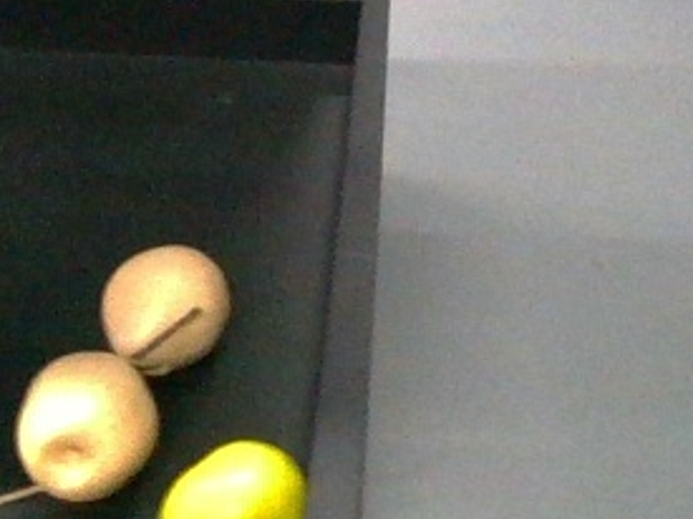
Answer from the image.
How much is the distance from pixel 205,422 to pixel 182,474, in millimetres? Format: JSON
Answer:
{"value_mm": 42}
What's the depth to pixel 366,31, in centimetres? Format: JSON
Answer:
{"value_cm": 83.6}
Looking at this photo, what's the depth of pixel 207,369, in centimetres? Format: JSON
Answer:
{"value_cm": 64.6}
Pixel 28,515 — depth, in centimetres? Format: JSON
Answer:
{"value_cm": 55.4}
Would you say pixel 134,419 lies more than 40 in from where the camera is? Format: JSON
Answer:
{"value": false}
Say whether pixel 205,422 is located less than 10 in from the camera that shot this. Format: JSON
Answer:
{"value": false}
